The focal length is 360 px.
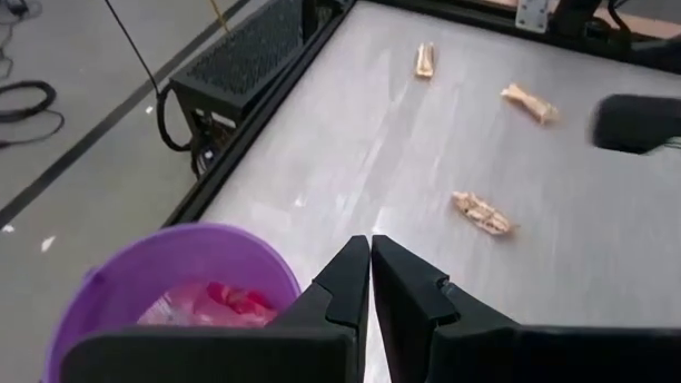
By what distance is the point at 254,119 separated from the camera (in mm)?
459

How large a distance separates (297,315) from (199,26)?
95.39 inches

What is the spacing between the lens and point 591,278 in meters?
0.362

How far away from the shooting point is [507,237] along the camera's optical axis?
0.388 meters

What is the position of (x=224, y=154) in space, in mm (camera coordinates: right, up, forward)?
(-135, 43, 418)

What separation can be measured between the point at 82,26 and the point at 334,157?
7.810 feet

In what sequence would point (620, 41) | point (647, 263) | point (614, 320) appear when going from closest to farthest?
point (614, 320) → point (647, 263) → point (620, 41)

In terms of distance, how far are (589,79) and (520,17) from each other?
0.526 ft

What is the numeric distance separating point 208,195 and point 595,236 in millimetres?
425

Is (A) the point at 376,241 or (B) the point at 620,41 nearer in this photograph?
(A) the point at 376,241

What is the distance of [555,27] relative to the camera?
1.961 ft

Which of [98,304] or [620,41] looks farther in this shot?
[620,41]

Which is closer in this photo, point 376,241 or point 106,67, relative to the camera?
point 376,241

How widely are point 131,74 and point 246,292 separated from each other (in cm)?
194.8

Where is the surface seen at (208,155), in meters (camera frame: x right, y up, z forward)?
(-0.402, 0.110, 1.095)

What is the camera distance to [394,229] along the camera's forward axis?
388mm

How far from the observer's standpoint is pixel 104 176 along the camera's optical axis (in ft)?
4.702

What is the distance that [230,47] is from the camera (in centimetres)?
103.6

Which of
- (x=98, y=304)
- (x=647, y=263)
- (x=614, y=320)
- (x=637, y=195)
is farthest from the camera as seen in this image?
(x=637, y=195)

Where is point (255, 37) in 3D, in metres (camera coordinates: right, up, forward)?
(-0.253, 0.457, 1.068)

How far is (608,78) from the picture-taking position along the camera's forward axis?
0.563 metres

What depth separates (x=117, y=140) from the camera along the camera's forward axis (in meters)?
1.551

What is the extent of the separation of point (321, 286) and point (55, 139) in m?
1.934
